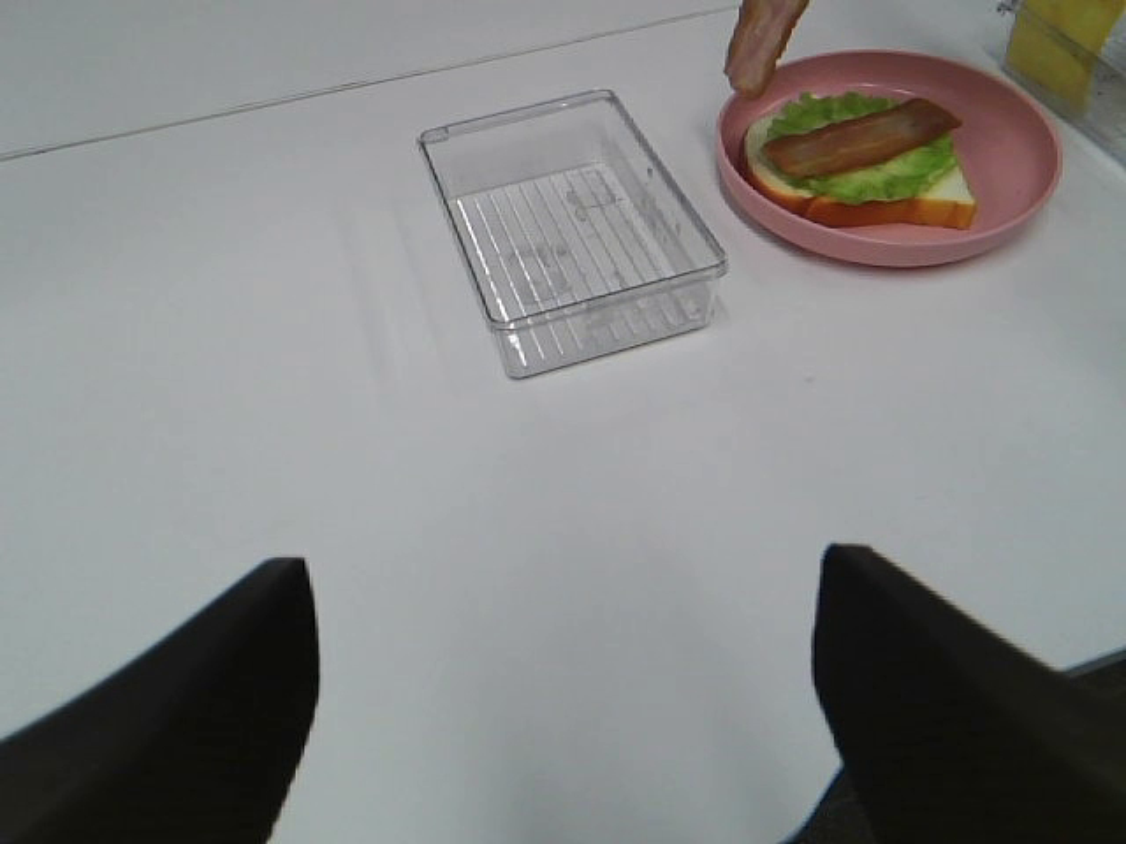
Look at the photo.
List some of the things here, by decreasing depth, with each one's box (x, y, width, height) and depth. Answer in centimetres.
1. pink plate: [716, 51, 345, 216], 56.3 cm
2. brown bacon strip: [762, 98, 199, 80], 54.9 cm
3. green lettuce leaf: [767, 91, 190, 113], 53.3 cm
4. bread slice: [744, 114, 232, 115], 52.2 cm

